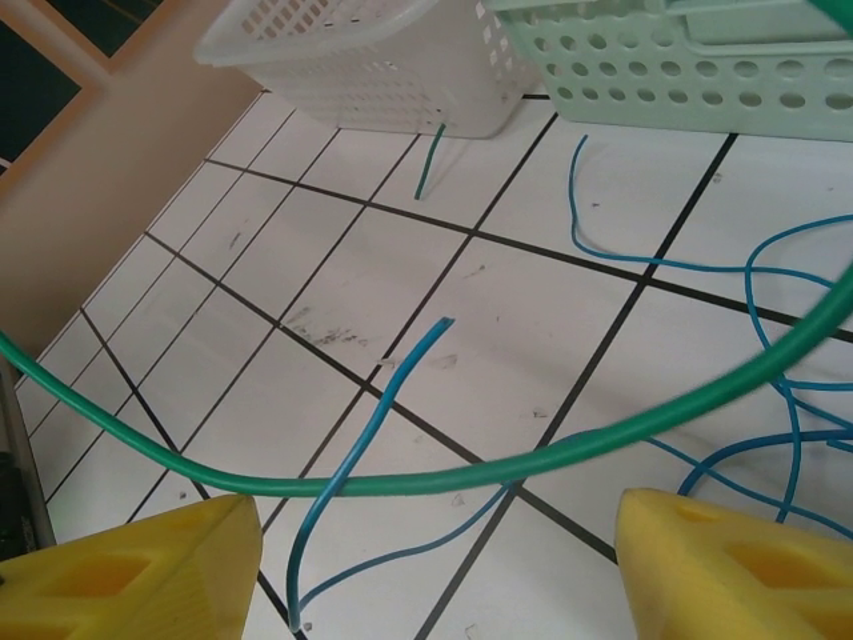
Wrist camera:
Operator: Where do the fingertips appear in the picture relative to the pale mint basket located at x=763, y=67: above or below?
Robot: below
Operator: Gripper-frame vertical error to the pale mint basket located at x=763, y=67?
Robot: up: 2.8 inches
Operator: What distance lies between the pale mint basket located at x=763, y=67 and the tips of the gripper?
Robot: 7.9 inches
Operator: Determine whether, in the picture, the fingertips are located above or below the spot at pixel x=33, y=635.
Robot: above
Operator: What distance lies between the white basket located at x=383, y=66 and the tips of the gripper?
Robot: 9.5 inches
